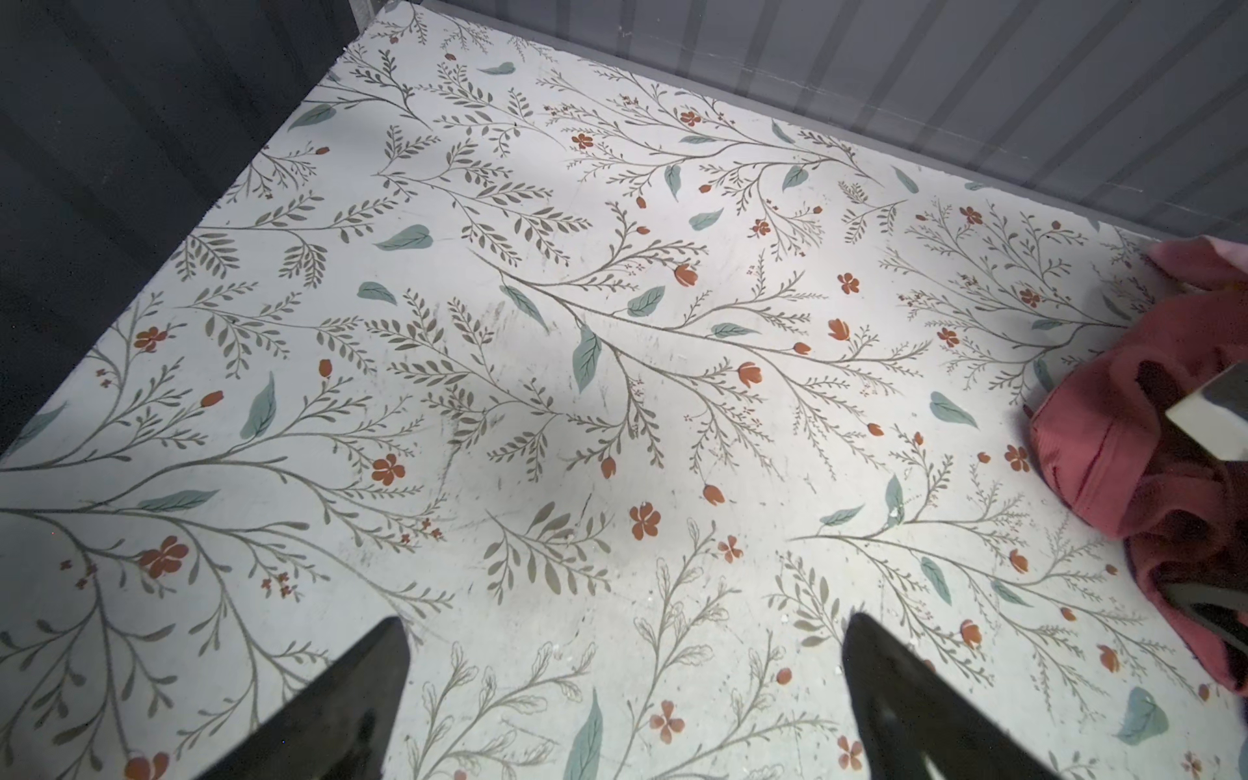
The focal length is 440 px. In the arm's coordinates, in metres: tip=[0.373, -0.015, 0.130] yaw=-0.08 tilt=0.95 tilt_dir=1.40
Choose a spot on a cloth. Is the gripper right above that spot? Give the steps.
Cloth: at (1107, 446)
Where the gripper would land: (586, 637)
Error right in the image ≈ 0.296 m
Error up in the image ≈ 0.088 m
Image right, in the arm's axes = (cos(yaw), sin(yaw)) = (cos(-0.08), sin(-0.08)) = (0.997, -0.080)
Image up, in the arm's axes = (-sin(yaw), cos(yaw)) = (0.080, 0.997)
Move = error right * image right + error up * image up = 0.296 * (0.997, -0.080) + 0.088 * (0.080, 0.997) = (0.302, 0.064) m
New position = tip + move = (0.373, -0.015) + (0.302, 0.064) = (0.675, 0.049) m
Distance to move = sqrt(0.302^2 + 0.064^2) = 0.309 m
Lined up (within 0.02 m)? 0.309 >= 0.02, so no
